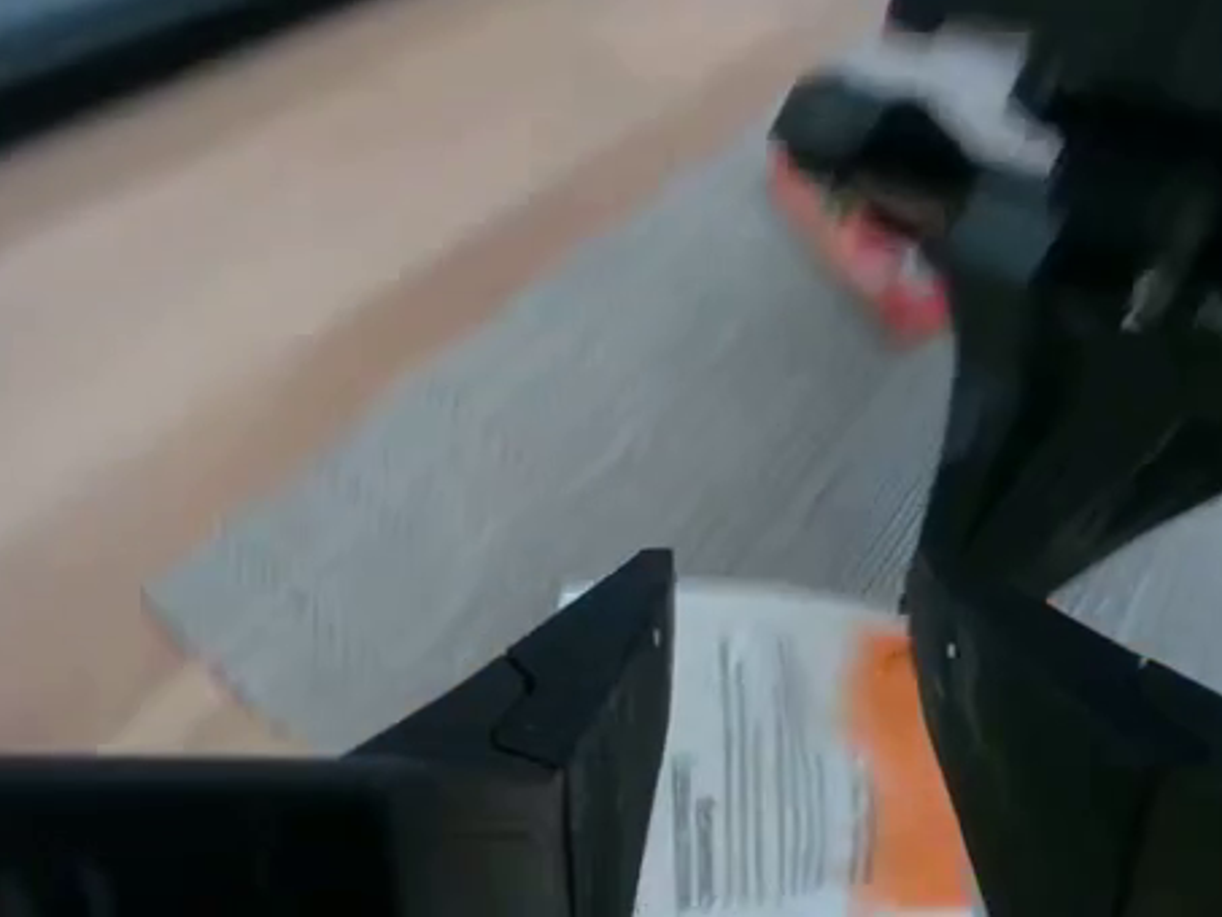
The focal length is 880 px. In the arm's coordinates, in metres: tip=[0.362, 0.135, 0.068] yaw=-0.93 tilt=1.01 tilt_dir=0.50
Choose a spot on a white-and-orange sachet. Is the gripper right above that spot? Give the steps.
White-and-orange sachet: pixel (780, 753)
Where the gripper would land: (669, 787)
Gap right in the image ≈ 0.024 m
Gap up in the image ≈ 0.008 m
Image right, in the arm's axes = (cos(yaw), sin(yaw)) = (cos(-0.93), sin(-0.93)) = (0.598, -0.802)
Image up, in the arm's axes = (-sin(yaw), cos(yaw)) = (0.802, 0.598)
Move = gap right × image right + gap up × image up = 0.024 × (0.598, -0.802) + 0.008 × (0.802, 0.598) = (0.021, -0.014) m
Target = tip + move = (0.362, 0.135) + (0.021, -0.014) = (0.383, 0.121) m
Length of the move = √(0.021² + (-0.014)²) = 0.025 m
Lined up (within 0.02 m)? 0.025 ≥ 0.02, so no
